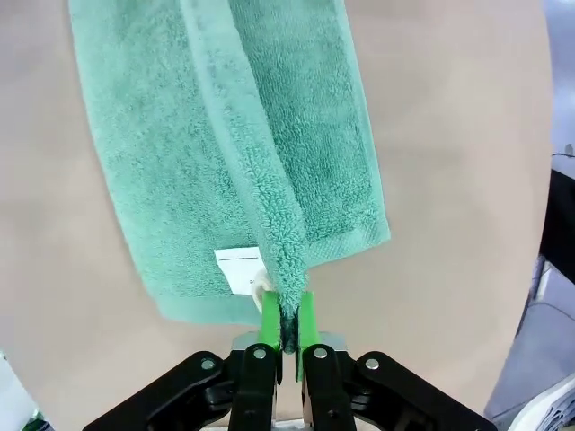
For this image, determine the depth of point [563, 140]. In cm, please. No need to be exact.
117 centimetres.
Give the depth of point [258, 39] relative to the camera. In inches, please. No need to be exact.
About 7 inches from the camera.
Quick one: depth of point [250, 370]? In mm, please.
93 millimetres, roughly.
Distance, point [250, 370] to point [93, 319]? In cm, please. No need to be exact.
Around 21 centimetres, point to point.
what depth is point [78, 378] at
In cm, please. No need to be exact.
About 26 centimetres.
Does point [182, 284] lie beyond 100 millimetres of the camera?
yes
